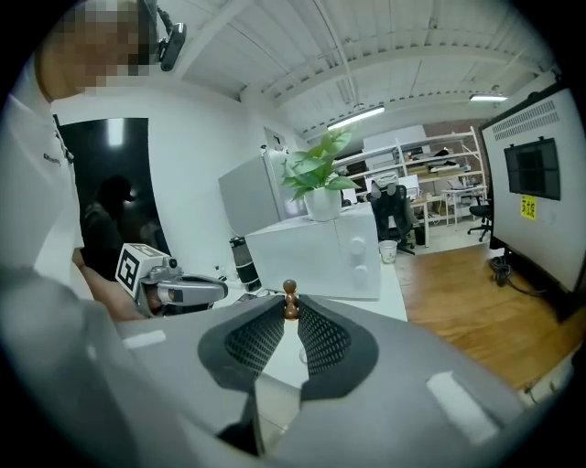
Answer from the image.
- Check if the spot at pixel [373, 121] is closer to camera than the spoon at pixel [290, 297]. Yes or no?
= No
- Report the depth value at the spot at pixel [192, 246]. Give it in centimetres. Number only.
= 87.9
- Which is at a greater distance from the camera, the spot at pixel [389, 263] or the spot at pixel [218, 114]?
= spot at pixel [218, 114]
